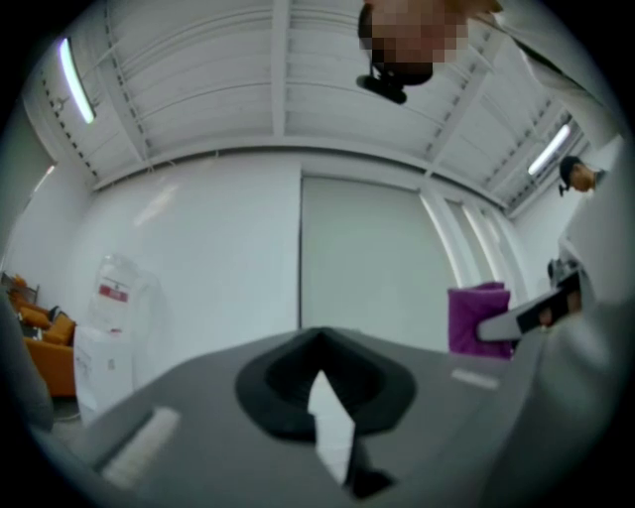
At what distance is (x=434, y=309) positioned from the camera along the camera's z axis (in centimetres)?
104.3

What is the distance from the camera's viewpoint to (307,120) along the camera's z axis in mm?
1266

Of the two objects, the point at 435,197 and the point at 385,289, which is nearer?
the point at 385,289

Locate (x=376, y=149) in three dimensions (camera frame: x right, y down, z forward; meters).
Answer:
(0.646, -1.192, 1.424)

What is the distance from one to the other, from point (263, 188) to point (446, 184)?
100.54 inches

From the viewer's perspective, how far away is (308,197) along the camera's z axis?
140.1 cm

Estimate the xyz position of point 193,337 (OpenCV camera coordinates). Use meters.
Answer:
(-0.698, 0.466, 0.620)

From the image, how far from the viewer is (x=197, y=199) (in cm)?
104.6

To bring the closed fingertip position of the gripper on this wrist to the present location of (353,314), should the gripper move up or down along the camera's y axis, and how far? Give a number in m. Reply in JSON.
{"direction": "down", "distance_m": 0.355}

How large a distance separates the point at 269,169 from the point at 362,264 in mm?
1249

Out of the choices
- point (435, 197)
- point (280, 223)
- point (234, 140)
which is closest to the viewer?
point (280, 223)

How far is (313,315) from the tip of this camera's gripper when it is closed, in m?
0.891

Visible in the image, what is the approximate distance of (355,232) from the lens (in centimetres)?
128.4

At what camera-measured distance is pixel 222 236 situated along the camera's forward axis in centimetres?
92.1

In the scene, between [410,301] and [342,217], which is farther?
[342,217]

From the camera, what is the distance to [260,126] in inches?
49.68

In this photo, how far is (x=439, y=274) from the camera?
1.210 metres

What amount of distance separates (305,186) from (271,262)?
0.984m

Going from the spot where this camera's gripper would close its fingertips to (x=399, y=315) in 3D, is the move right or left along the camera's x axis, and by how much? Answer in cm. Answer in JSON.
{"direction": "right", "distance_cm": 59.0}

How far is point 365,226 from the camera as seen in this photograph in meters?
1.333

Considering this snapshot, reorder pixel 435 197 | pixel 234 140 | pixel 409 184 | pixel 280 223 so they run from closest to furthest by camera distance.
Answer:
pixel 280 223
pixel 234 140
pixel 435 197
pixel 409 184

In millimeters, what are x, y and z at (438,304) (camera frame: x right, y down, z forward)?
(1035, 435, 1067)

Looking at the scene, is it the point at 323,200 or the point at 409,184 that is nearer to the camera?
the point at 323,200

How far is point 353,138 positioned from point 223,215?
160.7cm

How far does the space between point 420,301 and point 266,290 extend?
3.841ft

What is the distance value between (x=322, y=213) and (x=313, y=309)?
32.64 inches

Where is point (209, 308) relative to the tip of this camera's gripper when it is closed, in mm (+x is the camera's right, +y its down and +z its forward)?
(-630, 252, 600)
